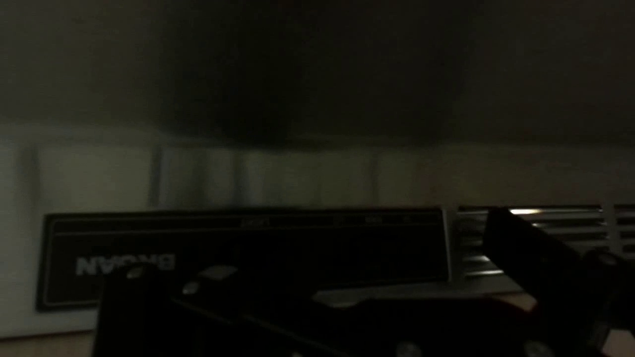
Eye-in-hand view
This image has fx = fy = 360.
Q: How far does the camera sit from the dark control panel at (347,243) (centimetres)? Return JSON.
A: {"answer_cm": 13.8}
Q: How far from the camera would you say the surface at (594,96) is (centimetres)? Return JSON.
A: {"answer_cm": 13.7}
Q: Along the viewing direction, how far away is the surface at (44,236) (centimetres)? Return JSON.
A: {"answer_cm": 11.4}
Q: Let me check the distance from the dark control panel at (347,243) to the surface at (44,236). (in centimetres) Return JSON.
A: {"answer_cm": 10.0}
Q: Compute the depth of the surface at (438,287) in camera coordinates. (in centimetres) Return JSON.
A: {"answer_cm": 14.5}
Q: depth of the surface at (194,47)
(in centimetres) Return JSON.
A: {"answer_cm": 9.8}
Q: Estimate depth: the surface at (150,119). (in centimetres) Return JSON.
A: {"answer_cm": 12.2}
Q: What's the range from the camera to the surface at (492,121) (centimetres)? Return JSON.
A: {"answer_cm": 14.5}
